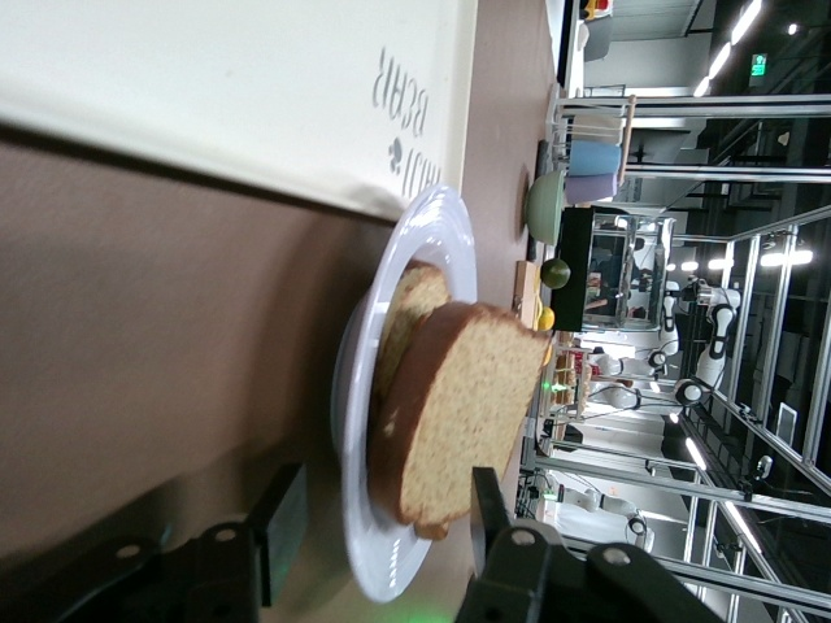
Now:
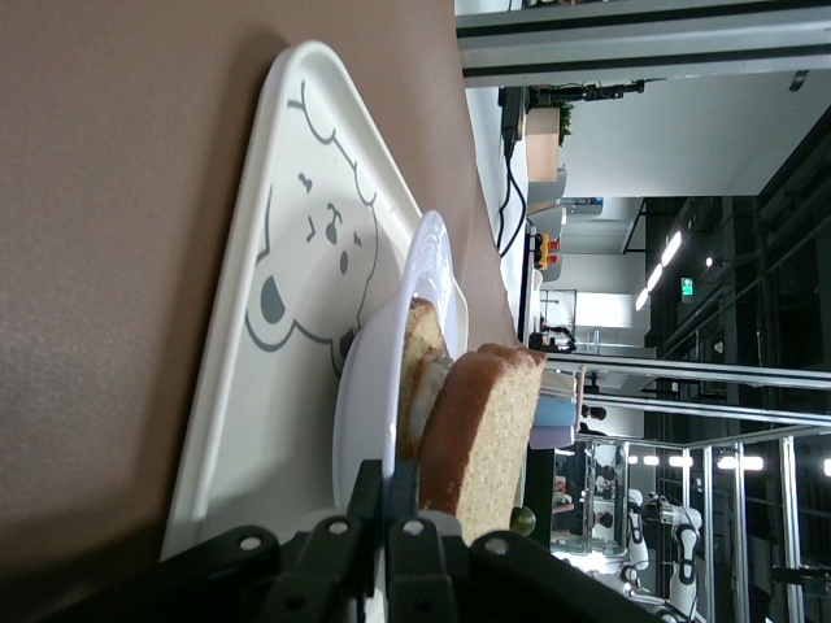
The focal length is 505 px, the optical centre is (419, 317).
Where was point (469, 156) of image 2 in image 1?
out of view
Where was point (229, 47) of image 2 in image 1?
out of view
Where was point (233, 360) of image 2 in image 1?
out of view
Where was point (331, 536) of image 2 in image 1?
on the gripper
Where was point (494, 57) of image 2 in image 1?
out of view
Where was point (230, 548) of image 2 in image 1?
on the gripper
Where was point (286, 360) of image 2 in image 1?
out of view
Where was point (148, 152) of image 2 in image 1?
out of view
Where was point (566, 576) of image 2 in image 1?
on the gripper
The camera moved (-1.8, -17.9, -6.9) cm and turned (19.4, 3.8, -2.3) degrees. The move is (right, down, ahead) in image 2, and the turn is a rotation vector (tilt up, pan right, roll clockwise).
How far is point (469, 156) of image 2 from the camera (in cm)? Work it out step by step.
Same point in image 1: out of view, so can't triangulate
Estimated depth ≈ 51.9 cm
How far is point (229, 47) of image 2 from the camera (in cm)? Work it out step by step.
Same point in image 1: out of view, so can't triangulate
Estimated depth ≈ 15.0 cm
